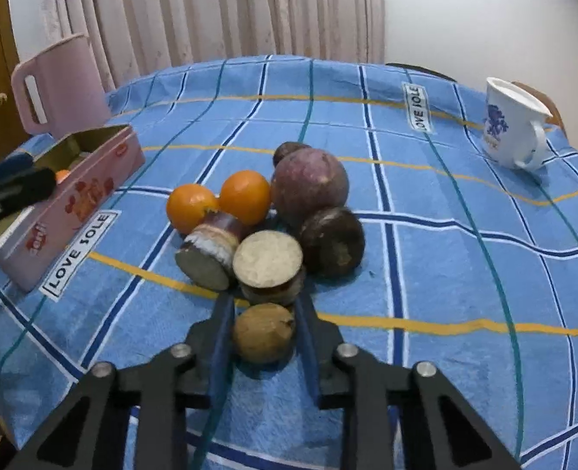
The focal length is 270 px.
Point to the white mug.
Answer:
[512,129]

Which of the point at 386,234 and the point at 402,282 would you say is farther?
the point at 386,234

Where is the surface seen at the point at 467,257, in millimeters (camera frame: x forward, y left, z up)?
(147, -119, -15)

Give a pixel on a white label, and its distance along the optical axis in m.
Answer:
(81, 247), 0.165 m

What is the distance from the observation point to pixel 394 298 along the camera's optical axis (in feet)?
0.434

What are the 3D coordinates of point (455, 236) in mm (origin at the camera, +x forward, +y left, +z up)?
(160, -117, -1)

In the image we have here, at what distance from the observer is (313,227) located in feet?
0.447

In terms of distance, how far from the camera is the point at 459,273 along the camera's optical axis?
138mm

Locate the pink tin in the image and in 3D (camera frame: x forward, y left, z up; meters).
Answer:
[71,206], at (0.171, 0.186, 0.025)

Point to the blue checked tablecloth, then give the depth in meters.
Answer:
(443, 276), 0.138 meters

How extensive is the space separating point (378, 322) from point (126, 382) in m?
0.113

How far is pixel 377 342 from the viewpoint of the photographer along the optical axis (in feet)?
0.381

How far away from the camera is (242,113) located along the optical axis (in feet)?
1.088

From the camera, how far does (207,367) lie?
71 millimetres

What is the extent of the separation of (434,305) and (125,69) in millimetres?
1237

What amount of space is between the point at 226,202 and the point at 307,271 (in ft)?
0.218

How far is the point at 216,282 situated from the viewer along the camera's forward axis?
5.28 inches

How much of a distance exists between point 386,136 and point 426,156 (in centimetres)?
5.3

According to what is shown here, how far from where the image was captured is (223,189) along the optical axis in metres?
0.167

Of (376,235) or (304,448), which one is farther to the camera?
(376,235)

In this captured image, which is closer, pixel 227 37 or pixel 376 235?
pixel 376 235
